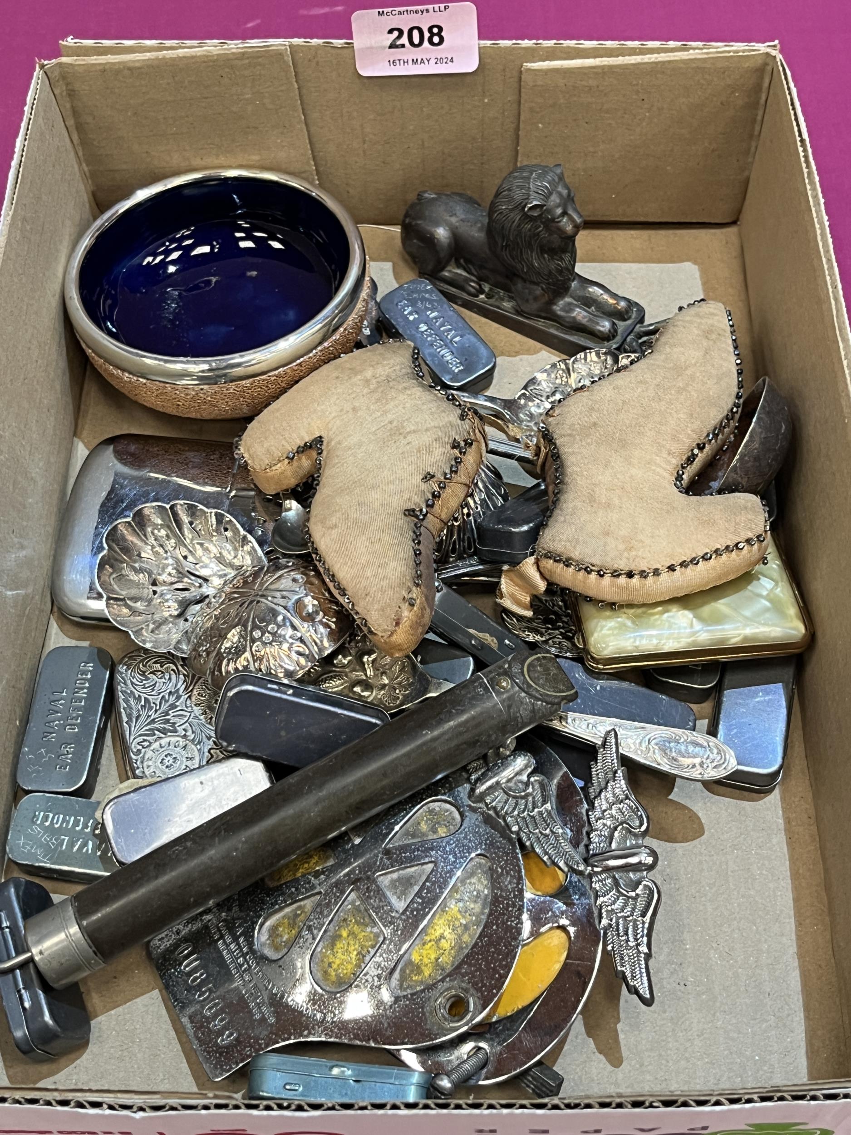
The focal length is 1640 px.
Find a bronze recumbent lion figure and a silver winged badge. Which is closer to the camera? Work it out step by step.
Bronze recumbent lion figure: at (518, 261), depth ~ 68.7 cm
Silver winged badge: at (622, 870), depth ~ 56.5 cm
Comparison: 56.5 < 68.7
Closer to the camera: silver winged badge
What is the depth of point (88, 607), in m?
0.638
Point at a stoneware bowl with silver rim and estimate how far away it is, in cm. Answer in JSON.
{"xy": [217, 289], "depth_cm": 71.0}
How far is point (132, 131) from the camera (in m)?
0.710
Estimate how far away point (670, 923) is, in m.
0.590
